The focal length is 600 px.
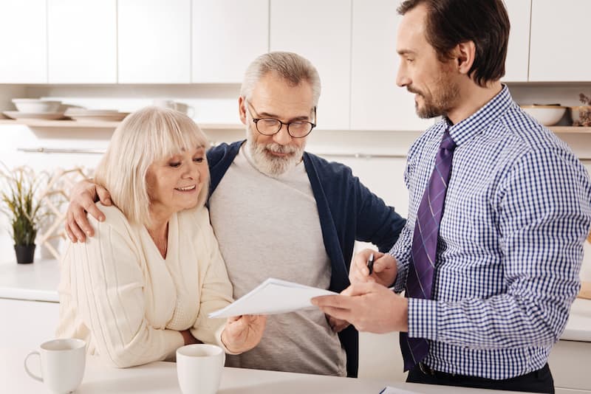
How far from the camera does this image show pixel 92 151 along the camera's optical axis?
10.0 ft

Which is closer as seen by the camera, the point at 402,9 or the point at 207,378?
the point at 207,378

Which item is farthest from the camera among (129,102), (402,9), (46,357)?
(129,102)

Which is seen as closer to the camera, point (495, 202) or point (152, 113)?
point (495, 202)

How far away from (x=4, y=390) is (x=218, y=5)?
1.85 m

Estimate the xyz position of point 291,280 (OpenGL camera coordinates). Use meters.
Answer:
(-0.01, -0.23, -1.61)

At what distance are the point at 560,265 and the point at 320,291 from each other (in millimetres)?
443

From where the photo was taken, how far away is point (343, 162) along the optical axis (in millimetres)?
2775

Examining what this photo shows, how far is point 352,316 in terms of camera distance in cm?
113

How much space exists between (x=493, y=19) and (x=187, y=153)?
2.47ft

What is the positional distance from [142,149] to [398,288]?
723mm

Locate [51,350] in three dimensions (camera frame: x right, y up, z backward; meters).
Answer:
(-0.47, -0.30, -1.15)

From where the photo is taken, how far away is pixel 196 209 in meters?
1.55

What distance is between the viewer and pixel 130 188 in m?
1.41

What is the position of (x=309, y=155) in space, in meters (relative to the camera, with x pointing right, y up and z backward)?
(0.04, 0.12, -1.74)

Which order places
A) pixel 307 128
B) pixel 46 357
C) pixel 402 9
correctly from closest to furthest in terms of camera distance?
1. pixel 46 357
2. pixel 402 9
3. pixel 307 128

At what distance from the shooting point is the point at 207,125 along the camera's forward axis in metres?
2.69

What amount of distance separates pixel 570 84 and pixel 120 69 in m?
1.96

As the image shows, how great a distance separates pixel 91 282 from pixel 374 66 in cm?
156

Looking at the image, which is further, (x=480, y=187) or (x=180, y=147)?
(x=180, y=147)

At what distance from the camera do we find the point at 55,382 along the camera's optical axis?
1120 millimetres

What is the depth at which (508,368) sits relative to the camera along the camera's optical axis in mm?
1240

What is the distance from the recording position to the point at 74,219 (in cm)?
135
